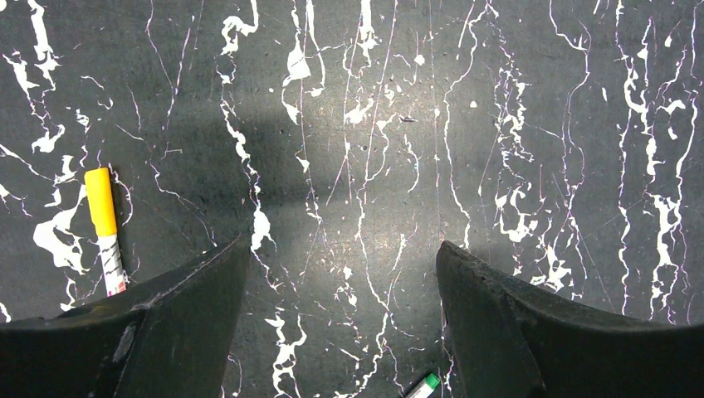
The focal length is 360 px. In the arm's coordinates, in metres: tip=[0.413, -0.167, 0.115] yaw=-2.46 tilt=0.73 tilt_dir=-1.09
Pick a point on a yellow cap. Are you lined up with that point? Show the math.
Yellow cap: pixel (96, 176)
Going straight down, the gripper lands at: (319, 206)
Offset right in the picture ≈ -0.135 m
Offset up in the picture ≈ 0.024 m
Picture right, in the arm's axes = (cos(yaw), sin(yaw)) = (cos(-2.46), sin(-2.46)) = (-0.777, -0.630)
Picture up, in the arm's axes = (-sin(yaw), cos(yaw)) = (0.630, -0.777)
Move = offset right * picture right + offset up * picture up = -0.135 * (-0.777, -0.630) + 0.024 * (0.630, -0.777) = (0.120, 0.066) m
New position = tip + move = (0.413, -0.167) + (0.120, 0.066) = (0.533, -0.101) m
Length of the move = sqrt(0.120^2 + 0.066^2) = 0.137 m
Lined up (within 0.02 m)? 0.137 >= 0.02, so no
